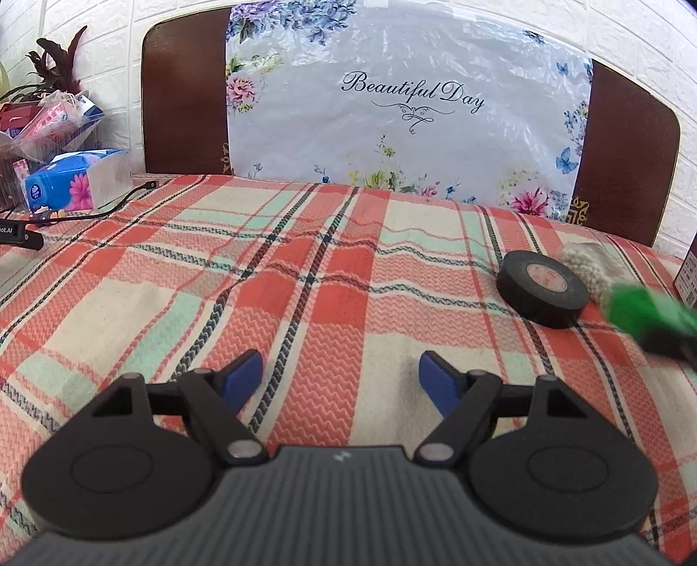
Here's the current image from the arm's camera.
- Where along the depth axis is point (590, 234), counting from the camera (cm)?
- 32cm
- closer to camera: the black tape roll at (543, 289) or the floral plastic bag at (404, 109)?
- the black tape roll
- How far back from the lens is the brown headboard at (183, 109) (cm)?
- 37cm
